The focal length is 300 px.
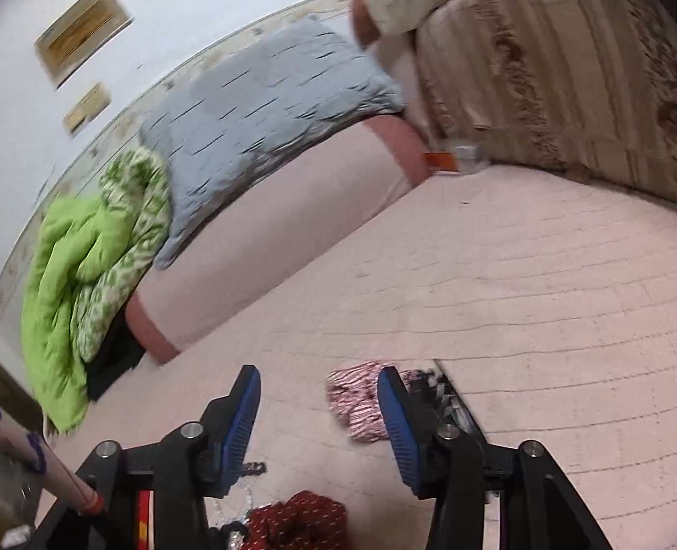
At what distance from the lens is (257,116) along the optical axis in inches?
21.74

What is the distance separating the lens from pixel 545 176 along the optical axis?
381mm

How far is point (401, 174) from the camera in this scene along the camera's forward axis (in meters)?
0.592

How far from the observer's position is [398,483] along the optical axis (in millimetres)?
179

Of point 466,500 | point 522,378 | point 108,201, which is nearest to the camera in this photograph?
point 466,500

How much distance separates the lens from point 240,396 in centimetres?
9.2

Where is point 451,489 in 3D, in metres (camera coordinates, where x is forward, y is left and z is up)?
(0.053, -0.027, -0.048)

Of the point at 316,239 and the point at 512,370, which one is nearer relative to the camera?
the point at 512,370

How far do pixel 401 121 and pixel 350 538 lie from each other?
0.711 metres

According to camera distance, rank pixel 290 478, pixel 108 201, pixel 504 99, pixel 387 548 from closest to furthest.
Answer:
1. pixel 387 548
2. pixel 290 478
3. pixel 504 99
4. pixel 108 201

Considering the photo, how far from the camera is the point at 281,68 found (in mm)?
565

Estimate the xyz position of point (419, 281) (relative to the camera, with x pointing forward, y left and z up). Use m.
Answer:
(0.353, -0.097, -0.007)

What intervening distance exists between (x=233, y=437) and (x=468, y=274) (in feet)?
0.998

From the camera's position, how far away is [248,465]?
0.248 m

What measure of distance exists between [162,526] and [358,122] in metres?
0.684

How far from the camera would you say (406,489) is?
6.79 inches

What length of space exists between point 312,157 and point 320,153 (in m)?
0.019

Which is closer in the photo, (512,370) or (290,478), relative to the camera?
(512,370)

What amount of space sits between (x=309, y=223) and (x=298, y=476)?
0.455 metres

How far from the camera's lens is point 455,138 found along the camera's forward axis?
0.536 m

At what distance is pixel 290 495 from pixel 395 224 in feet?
1.411

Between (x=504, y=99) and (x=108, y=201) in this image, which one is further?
(x=108, y=201)

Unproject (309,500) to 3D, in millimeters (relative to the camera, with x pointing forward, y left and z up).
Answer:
(176, 19, -166)
